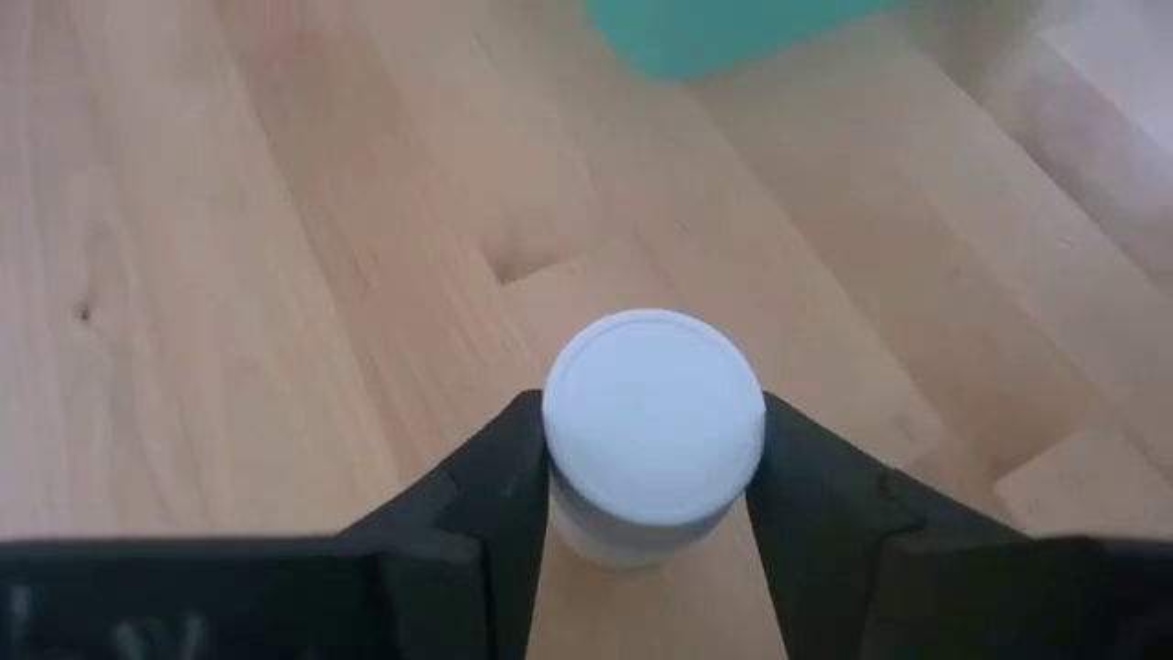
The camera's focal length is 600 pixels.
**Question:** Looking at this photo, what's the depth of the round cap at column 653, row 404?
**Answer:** 9.4 cm

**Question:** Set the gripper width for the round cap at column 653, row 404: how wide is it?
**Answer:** 3.4 cm

